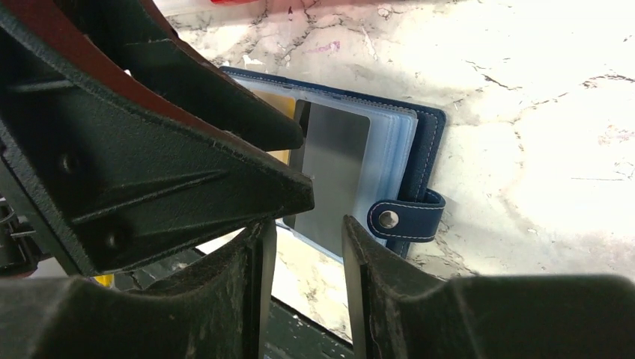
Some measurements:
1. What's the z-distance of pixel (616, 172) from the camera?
13.4 cm, roughly.
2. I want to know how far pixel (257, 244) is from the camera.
Its depth is about 10.9 cm.
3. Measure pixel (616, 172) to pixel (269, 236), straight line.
~14.7 cm
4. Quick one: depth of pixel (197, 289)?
I'd say 6.6 cm.
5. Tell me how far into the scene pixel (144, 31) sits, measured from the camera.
Looks like 14.1 cm.
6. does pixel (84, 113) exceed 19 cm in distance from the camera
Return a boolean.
false
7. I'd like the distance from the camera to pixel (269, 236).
The depth is 13.4 cm.
